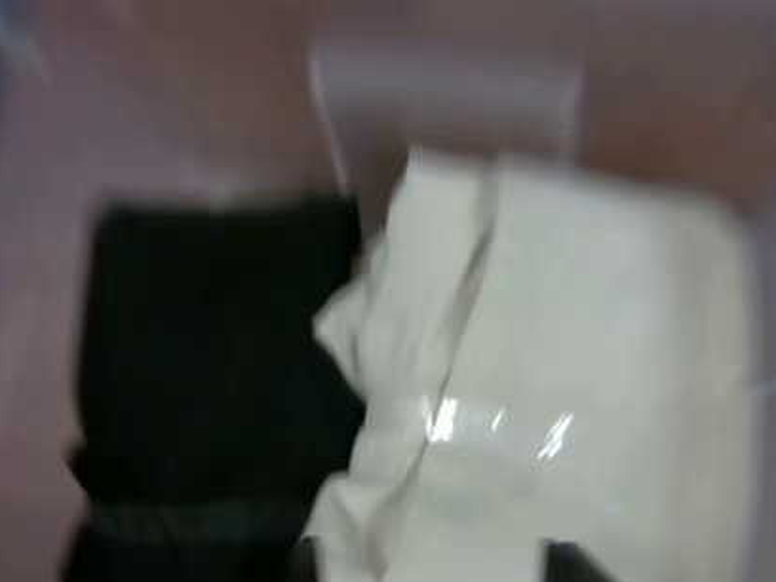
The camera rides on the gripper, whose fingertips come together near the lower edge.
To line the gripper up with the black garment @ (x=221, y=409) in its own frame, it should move 8 centimetres left and 4 centimetres down.
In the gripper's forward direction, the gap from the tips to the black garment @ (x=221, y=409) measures 11 centimetres.
